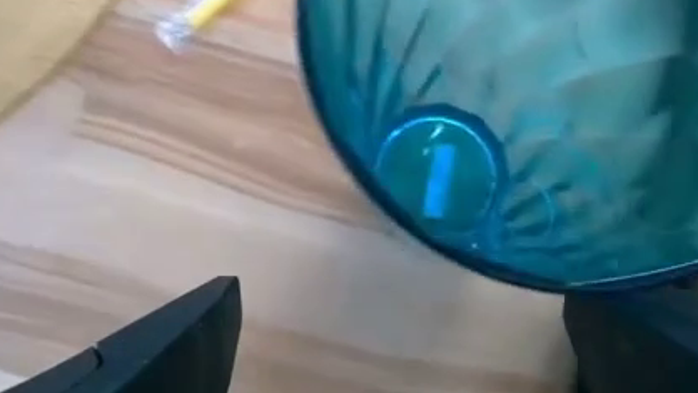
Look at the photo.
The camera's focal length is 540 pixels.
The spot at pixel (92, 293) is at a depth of 237 millimeters.
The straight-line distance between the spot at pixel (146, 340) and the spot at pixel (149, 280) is 172 millimeters.
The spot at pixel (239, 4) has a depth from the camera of 253 millimeters.
